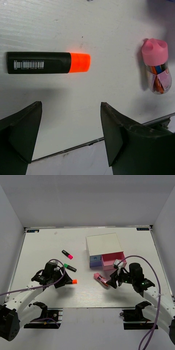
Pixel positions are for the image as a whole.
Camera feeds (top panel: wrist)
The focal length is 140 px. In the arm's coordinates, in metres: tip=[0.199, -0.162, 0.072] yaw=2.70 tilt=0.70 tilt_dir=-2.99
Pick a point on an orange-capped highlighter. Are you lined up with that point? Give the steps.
Orange-capped highlighter: at (48, 62)
Going straight down, the gripper lands at: (46, 83)
Offset right in the image ≈ 0.000 m
Offset up in the image ≈ 0.032 m
Image right, in the arm's axes = (cos(yaw), sin(yaw)) = (cos(2.70), sin(2.70)) = (-0.904, 0.427)
Image up, in the arm's axes = (-sin(yaw), cos(yaw)) = (-0.427, -0.904)
Move = offset right × image right + offset up × image up = 0.000 × (-0.904, 0.427) + 0.032 × (-0.427, -0.904) = (-0.014, -0.029) m
Goal = tip + move = (0.199, -0.162) + (-0.014, -0.029) = (0.185, -0.191) m
Distance to move = √((-0.014)² + (-0.029)²) = 0.032 m
Lined up (within 0.02 m)? 0.032 ≥ 0.02, so no
